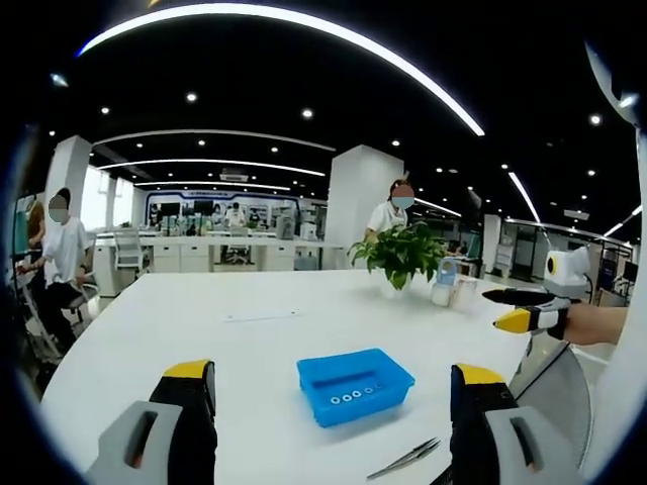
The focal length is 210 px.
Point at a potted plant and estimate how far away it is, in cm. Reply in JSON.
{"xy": [405, 252], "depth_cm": 75.4}
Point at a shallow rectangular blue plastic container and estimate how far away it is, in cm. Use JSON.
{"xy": [369, 373], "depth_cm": 37.7}
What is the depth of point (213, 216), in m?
4.609
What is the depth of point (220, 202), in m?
4.685
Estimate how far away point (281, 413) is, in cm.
25.8
